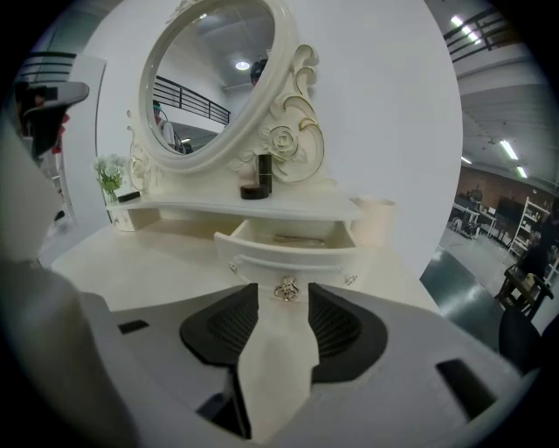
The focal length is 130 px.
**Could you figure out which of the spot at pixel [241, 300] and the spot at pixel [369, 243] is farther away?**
the spot at pixel [369, 243]

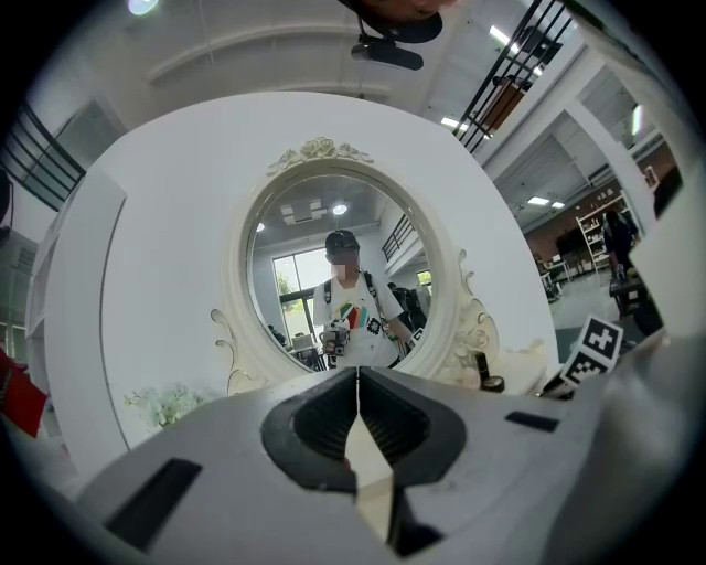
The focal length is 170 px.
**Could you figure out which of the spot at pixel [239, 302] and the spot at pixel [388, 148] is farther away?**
the spot at pixel [388, 148]

